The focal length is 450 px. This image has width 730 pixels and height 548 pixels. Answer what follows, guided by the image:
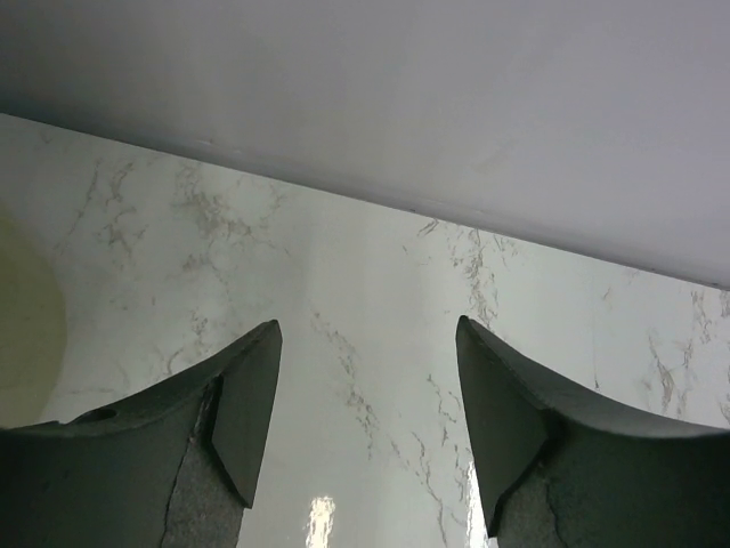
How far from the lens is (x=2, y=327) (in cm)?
18.9

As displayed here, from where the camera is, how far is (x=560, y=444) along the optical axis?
69 mm

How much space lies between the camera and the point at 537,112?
185mm

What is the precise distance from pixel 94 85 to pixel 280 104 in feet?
0.265

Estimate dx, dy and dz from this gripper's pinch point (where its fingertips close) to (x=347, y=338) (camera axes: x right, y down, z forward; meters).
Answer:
(-0.012, 0.016, 0.097)

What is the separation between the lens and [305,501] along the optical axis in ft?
0.727

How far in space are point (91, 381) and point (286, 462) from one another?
0.098 meters

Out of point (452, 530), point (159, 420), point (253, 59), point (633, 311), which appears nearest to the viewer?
point (159, 420)

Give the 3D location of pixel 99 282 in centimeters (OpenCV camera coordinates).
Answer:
(-12.6, 0.3, 20.6)

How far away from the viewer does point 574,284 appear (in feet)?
1.028

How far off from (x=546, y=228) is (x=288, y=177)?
6.93 inches

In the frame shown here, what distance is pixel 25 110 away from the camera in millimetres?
208

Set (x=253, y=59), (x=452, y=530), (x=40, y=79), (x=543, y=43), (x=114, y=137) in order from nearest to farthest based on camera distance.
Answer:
(x=543, y=43) < (x=253, y=59) < (x=40, y=79) < (x=114, y=137) < (x=452, y=530)

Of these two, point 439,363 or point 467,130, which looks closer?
point 467,130

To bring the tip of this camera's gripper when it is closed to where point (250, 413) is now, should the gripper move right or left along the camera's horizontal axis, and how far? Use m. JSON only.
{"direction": "left", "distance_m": 0.029}

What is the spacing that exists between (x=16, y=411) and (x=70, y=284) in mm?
56

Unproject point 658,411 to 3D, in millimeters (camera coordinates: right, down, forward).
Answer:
(208, 99, 321)

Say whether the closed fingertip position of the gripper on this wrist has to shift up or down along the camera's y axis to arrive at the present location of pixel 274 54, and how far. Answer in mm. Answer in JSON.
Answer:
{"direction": "up", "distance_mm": 101}

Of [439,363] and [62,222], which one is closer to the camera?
[62,222]

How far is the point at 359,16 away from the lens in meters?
0.146

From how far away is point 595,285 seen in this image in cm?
32.1

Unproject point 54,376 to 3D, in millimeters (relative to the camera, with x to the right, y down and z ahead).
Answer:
(-138, 44, 193)

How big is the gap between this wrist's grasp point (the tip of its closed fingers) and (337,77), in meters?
0.101

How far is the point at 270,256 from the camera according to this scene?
9.39 inches

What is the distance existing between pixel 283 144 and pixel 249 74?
5.2cm

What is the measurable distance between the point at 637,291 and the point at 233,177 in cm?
29.9

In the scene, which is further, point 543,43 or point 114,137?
point 114,137
